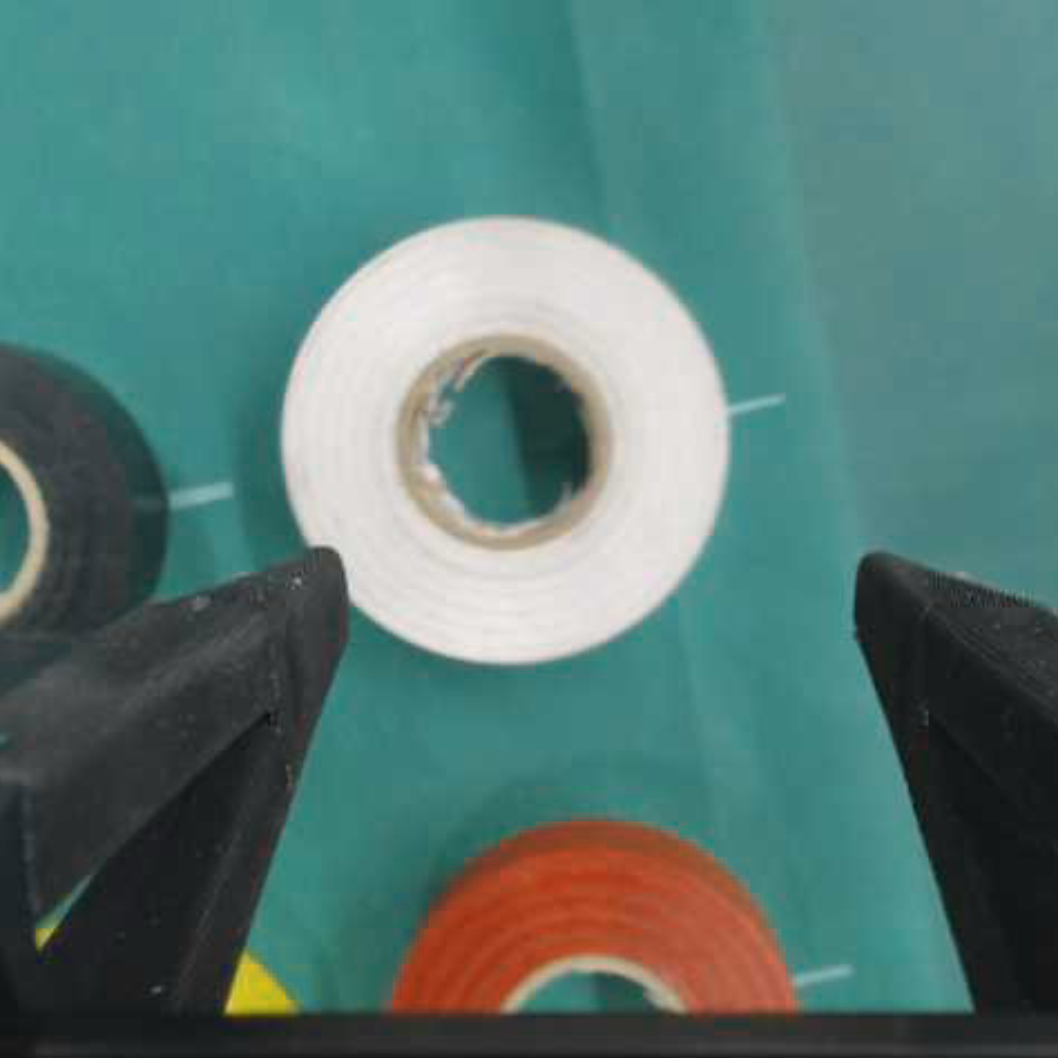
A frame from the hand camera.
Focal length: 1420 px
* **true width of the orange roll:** 27 mm
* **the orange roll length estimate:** 61 mm
